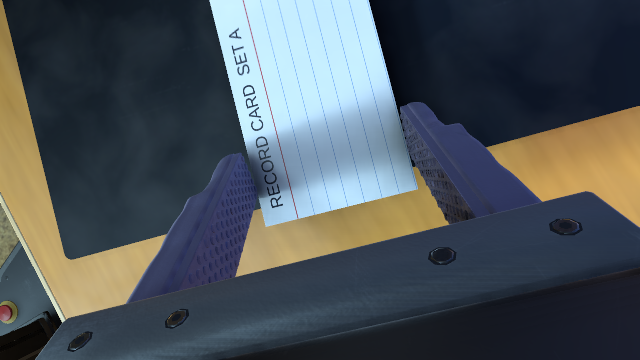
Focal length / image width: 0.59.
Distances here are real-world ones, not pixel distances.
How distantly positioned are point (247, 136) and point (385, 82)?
7.2 centimetres

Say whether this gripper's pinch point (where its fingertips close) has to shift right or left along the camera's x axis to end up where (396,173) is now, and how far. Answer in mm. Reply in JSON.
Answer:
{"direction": "right", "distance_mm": 34}

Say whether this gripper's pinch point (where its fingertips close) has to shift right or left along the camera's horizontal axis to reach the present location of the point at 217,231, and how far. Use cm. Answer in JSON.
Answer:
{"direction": "left", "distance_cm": 3.8}

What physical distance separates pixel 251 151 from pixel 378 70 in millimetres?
73

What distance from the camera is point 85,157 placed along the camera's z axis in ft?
0.769

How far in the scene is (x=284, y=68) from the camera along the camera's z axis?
0.190 m

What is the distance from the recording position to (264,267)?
22.1 cm

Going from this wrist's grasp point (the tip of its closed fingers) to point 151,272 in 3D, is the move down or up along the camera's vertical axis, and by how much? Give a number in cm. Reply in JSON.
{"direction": "down", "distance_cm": 4.0}

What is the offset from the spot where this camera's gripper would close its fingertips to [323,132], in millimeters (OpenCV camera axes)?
(-1, -10, 2)

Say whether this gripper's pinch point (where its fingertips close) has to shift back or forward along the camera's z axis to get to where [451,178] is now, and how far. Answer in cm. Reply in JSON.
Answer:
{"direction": "back", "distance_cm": 7.6}

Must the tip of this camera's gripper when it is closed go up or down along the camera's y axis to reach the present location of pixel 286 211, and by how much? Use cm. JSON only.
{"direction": "down", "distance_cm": 2.9}

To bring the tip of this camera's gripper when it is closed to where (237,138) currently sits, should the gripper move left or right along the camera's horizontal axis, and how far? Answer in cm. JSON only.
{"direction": "left", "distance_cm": 5.0}

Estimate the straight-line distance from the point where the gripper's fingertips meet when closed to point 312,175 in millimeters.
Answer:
13

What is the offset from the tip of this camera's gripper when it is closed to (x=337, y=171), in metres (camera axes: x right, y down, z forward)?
(0.006, 0.009, 0.002)

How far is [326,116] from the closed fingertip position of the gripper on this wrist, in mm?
18

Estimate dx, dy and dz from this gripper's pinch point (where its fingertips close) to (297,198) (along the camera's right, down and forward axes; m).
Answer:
(-0.014, 0.022, 0.004)

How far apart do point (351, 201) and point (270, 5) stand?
0.104 meters

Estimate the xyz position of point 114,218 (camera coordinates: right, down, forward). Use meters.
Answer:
(-0.123, 0.023, 0.232)

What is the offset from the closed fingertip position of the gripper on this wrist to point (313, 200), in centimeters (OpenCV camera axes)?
(-0.6, 2.3, 0.3)

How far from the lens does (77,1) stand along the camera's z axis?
235 millimetres
